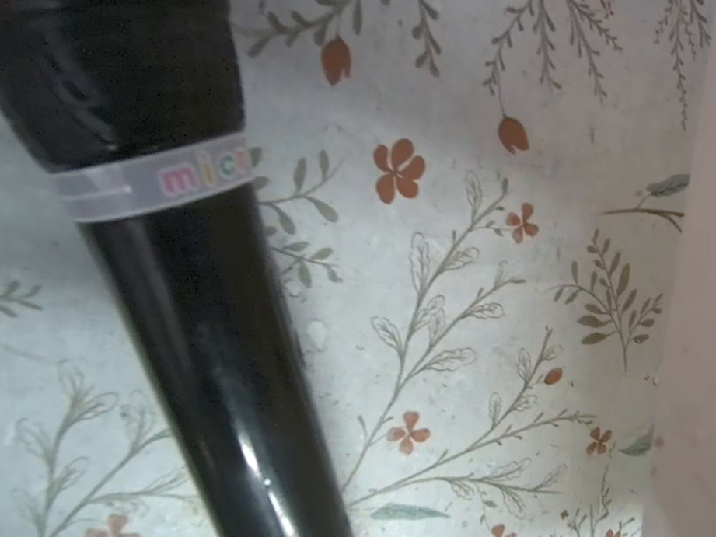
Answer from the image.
[request] Between the counter at (490, 262) and the mic at (214, 355), which is further from where the shot was taken? Answer in a sentence.
[reply] That's the counter.
[request] I'm checking: the spot at (27, 329) further than 9.7 inches from the camera? Reply YES or NO.
[reply] NO.
[request] Please tell me the depth of the spot at (603, 134) as seen from the camera. Answer in a sentence.
[reply] It's about 6.5 inches away.
